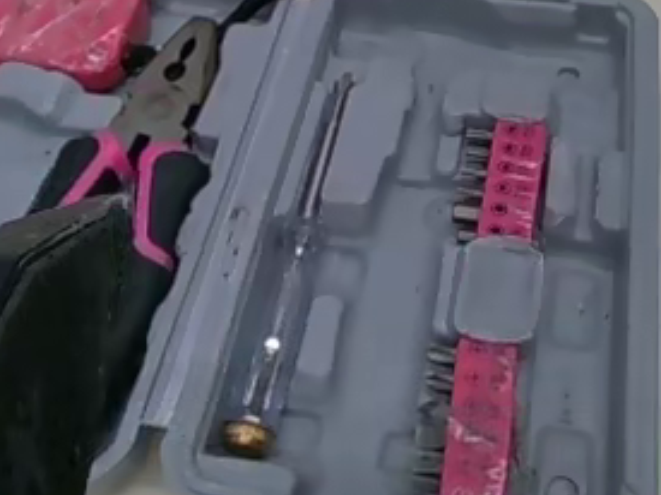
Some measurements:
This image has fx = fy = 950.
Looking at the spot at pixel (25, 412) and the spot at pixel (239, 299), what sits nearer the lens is the spot at pixel (25, 412).
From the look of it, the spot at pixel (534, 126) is 288 millimetres from the camera.
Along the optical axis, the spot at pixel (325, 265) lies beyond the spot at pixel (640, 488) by 50 millimetres.
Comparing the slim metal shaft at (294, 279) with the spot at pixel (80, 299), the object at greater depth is the slim metal shaft at (294, 279).
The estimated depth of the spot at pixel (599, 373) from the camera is 256 millimetres.
